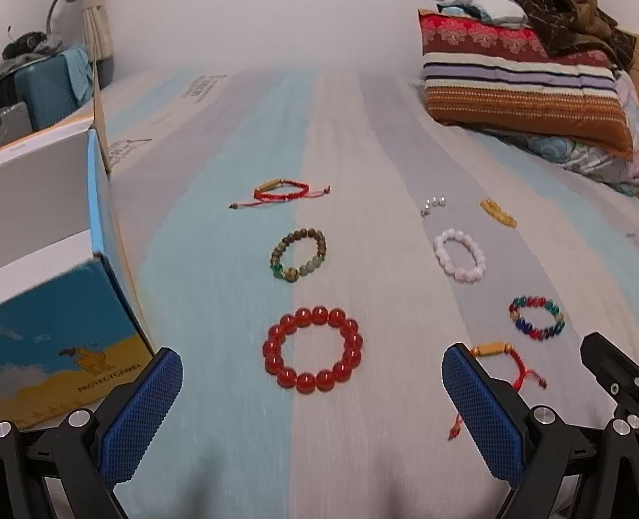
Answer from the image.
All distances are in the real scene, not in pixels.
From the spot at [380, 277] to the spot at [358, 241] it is 0.054 m.
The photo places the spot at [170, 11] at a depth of 0.902 m.
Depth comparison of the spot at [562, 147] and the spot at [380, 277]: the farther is the spot at [562, 147].
